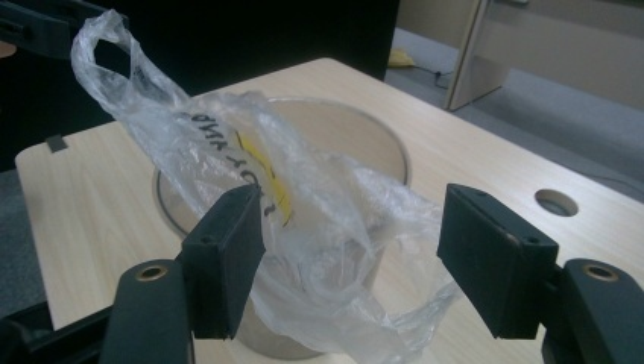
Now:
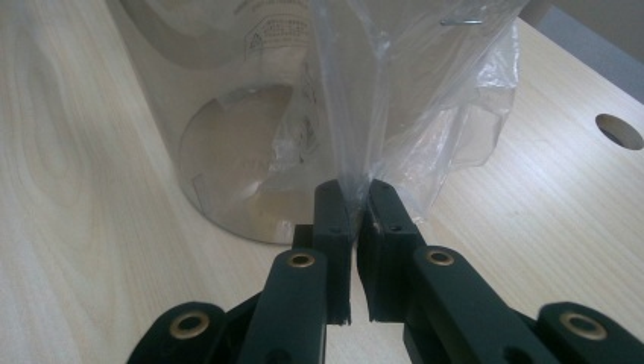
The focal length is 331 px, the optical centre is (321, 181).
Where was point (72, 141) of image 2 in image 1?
hidden
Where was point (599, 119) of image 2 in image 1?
[538, 194]
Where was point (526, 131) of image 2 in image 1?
hidden
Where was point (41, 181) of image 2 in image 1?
hidden
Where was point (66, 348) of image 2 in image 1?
out of view
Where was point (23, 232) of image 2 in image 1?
out of view
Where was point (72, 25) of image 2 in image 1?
[138, 217]
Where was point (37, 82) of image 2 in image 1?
[123, 268]
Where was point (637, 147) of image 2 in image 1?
[571, 214]
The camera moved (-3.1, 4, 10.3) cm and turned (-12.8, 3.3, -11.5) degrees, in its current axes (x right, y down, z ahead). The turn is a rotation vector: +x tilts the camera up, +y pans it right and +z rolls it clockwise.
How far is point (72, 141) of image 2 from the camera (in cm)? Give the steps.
Match in image 1: hidden, so can't triangulate
Estimated depth ≈ 20.7 cm
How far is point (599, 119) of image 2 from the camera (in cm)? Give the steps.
Match in image 1: (538, 194)
Lens distortion: small
With the camera's turn undone = (538, 194) rotated by (12.8, -3.3, 11.5) degrees = (513, 161)
Shift in x = 513 - 599 = -86 px
Pixels from centre = 513 - 321 = 192 px
Depth = (focal length · move right - pixels from centre · move ahead) / shift = (331 · (-3.1) - 192 · 10.3) / (-86) = (-1026.1 - 1977.6) / (-86) = -3003.7 / (-86) = 34.9 cm
